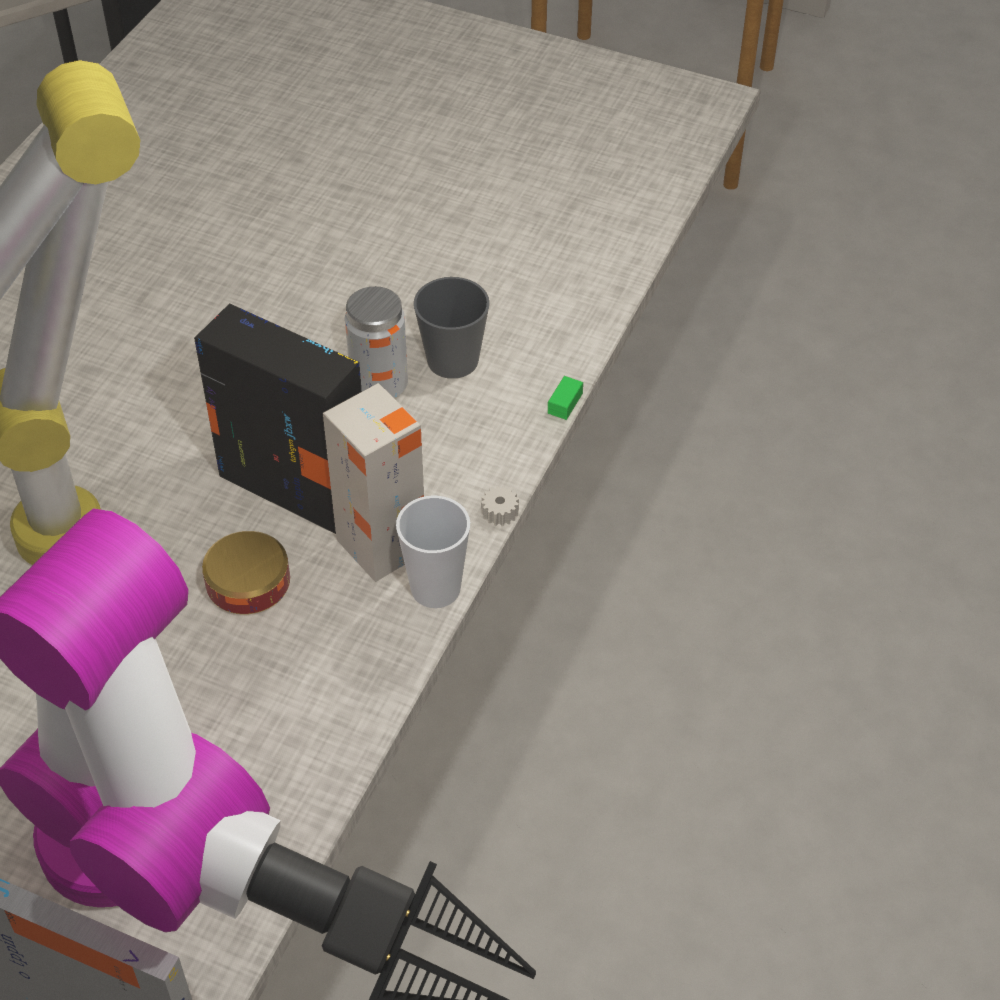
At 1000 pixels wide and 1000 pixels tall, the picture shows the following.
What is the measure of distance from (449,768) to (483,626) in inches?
9.90

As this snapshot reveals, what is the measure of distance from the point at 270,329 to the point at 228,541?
219mm

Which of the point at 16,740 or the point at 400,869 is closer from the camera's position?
the point at 16,740

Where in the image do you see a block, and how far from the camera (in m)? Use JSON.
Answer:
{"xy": [565, 397], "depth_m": 1.897}

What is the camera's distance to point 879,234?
3.195 meters

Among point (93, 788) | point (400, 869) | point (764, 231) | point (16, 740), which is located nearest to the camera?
point (93, 788)

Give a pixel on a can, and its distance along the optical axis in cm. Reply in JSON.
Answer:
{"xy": [246, 572], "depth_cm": 172.3}

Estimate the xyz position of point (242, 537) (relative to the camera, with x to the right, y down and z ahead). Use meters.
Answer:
(-0.259, 0.038, 1.751)

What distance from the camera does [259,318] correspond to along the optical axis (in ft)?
5.597

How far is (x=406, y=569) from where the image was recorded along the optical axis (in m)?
1.714

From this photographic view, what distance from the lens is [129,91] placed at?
2.273 m

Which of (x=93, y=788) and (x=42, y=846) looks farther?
(x=42, y=846)

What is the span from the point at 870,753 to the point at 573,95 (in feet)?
3.316

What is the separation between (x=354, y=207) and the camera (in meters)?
2.128

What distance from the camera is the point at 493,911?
2.325 meters

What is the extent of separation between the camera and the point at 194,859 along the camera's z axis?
1229mm

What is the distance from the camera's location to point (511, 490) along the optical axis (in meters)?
1.814

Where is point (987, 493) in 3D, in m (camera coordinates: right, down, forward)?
(0.782, -0.010, 2.797)

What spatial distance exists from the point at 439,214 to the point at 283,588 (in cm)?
59.8
